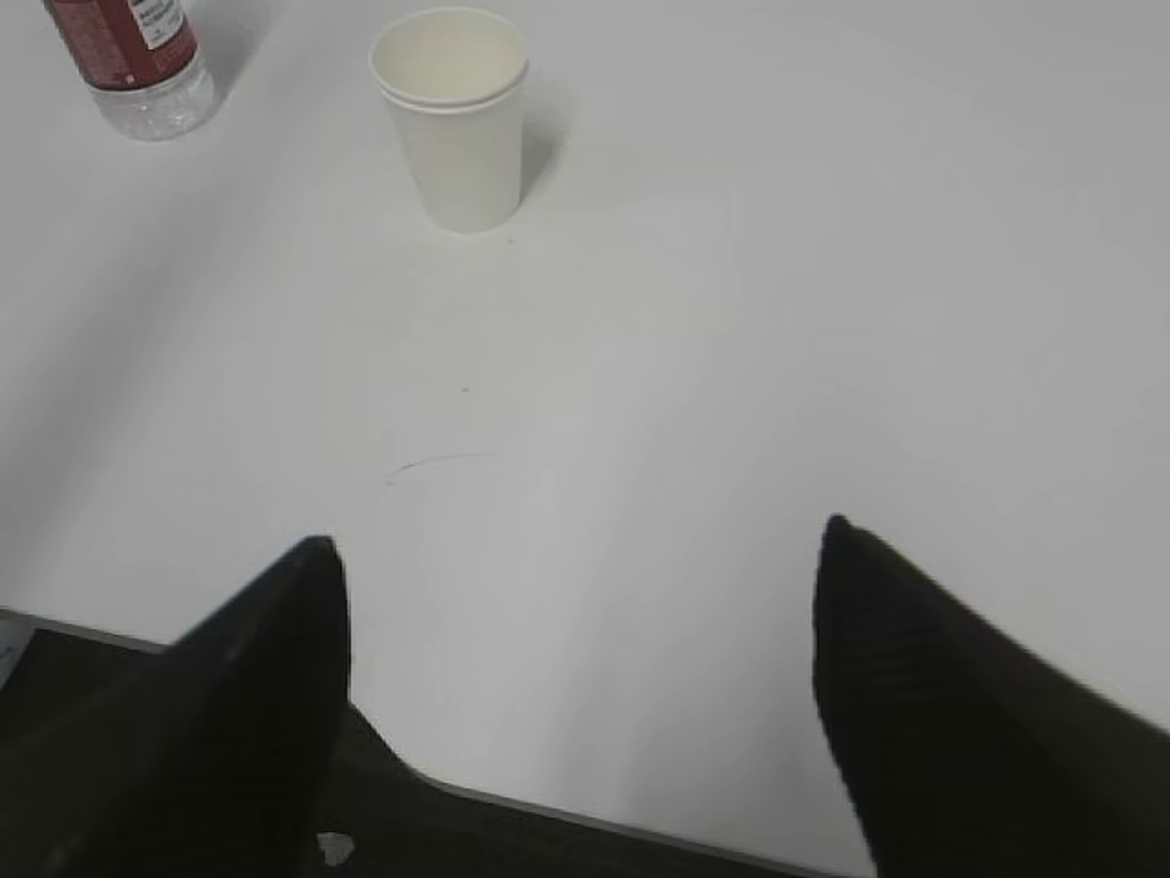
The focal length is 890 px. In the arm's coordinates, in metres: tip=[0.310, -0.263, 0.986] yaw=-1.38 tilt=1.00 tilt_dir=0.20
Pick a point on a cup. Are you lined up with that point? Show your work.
Cup: at (456, 116)
Going straight down, the gripper lands at: (578, 846)
Gap right in the image ≈ -0.050 m
Gap up in the image ≈ 0.279 m
Image right, in the arm's axes = (cos(yaw), sin(yaw)) = (cos(-1.38), sin(-1.38)) = (0.190, -0.982)
Image up, in the arm's axes = (-sin(yaw), cos(yaw)) = (0.982, 0.190)
Move = gap right * image right + gap up * image up = -0.050 * (0.190, -0.982) + 0.279 * (0.982, 0.190) = (0.264, 0.102) m
New position = tip + move = (0.310, -0.263) + (0.264, 0.102) = (0.574, -0.161) m
Distance to move = sqrt(0.264^2 + 0.102^2) = 0.283 m
Lined up (within 0.02 m)? 0.283 >= 0.02, so no
